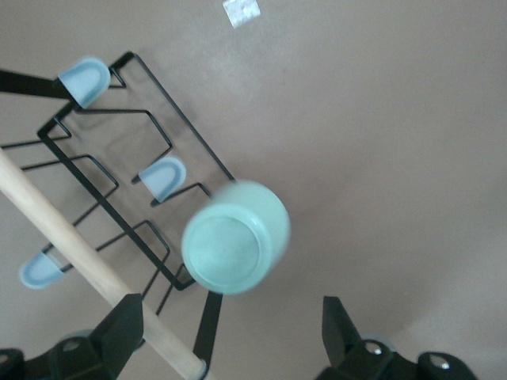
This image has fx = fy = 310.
To line the gripper up with the cup at column 235, row 247 in its own frame, it must move 0.018 metres up.
Along the tool axis, the cup at column 235, row 247 sits beyond the tool tip by 0.040 metres.
